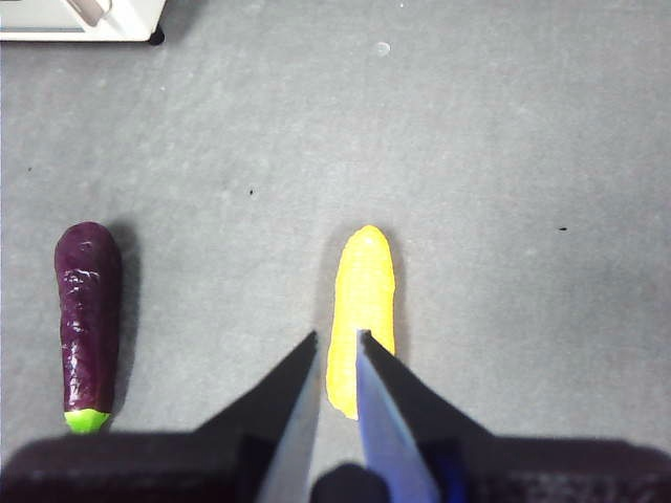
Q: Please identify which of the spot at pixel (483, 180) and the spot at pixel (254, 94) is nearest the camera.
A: The spot at pixel (483, 180) is closest.
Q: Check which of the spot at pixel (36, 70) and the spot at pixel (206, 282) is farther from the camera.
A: That's the spot at pixel (36, 70).
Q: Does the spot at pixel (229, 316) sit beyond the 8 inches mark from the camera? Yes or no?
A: yes
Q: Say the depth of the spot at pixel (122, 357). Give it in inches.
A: 14.0 inches, roughly.
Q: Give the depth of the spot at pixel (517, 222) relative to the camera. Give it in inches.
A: Its depth is about 14.1 inches.
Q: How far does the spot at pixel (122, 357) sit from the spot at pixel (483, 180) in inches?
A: Somewhere around 12.1 inches.
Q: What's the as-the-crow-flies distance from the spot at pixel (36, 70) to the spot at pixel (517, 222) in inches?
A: Close to 18.8 inches.
